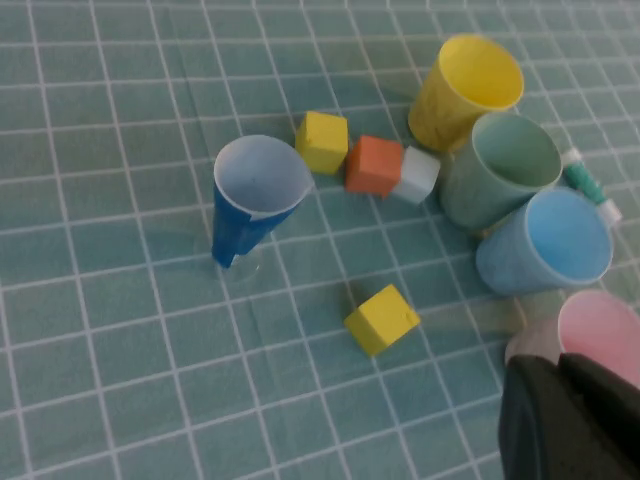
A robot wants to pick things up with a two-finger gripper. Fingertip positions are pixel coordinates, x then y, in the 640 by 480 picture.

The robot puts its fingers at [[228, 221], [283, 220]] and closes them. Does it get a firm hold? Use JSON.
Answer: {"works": false, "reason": "too_narrow"}

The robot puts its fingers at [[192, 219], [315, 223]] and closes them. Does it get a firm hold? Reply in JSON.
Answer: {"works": true}

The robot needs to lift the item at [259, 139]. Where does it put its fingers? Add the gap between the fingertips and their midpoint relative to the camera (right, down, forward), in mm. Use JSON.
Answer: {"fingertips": [[193, 173], [312, 221]], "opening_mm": 77, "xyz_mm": [-41, -30, 369]}

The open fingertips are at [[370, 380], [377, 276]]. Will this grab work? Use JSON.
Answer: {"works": true}

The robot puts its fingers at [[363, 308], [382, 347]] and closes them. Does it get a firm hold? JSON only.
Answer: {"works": false, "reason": "too_narrow"}

